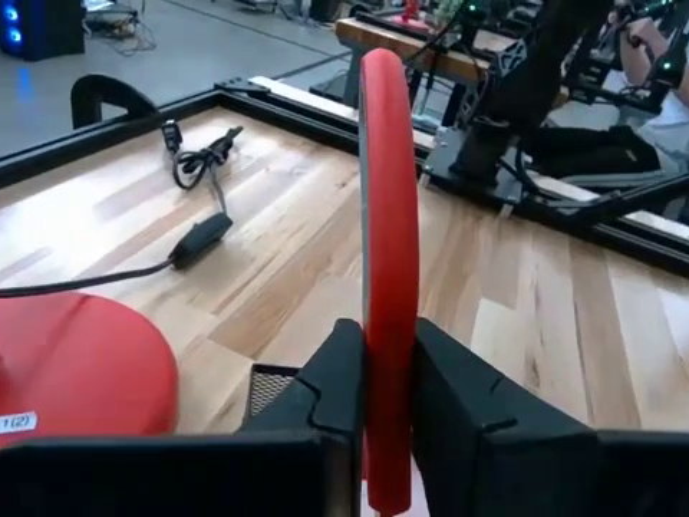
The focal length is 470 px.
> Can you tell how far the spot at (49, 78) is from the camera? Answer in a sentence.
The camera sees the spot at (49, 78) at a depth of 268.2 centimeters.
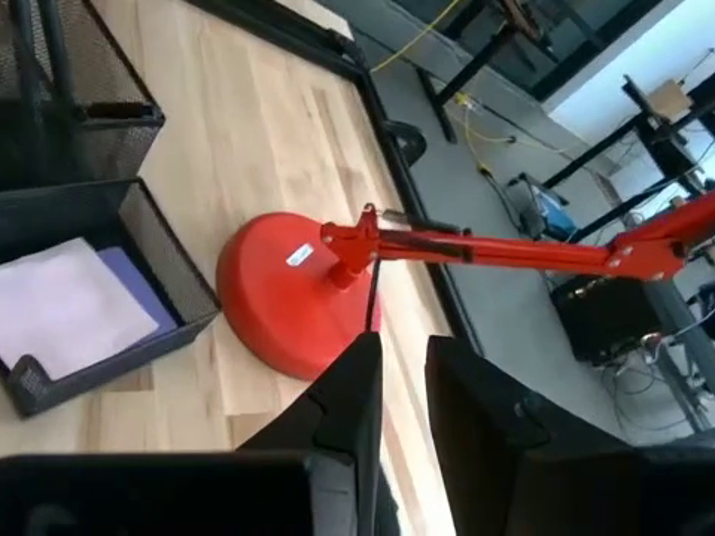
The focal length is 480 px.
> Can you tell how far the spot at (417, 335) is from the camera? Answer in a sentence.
The camera sees the spot at (417, 335) at a depth of 48.5 centimeters.
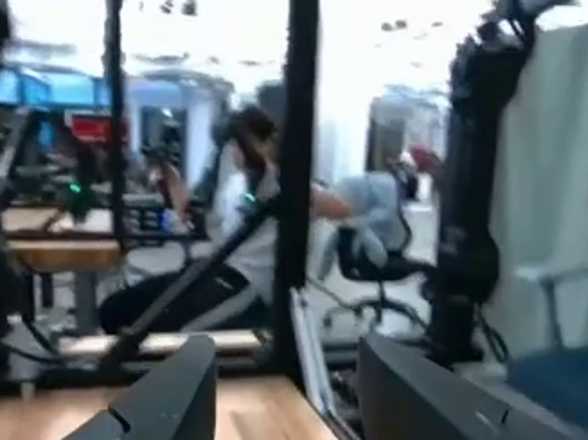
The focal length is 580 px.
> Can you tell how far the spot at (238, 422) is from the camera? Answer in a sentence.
The camera sees the spot at (238, 422) at a depth of 60.0 centimeters.
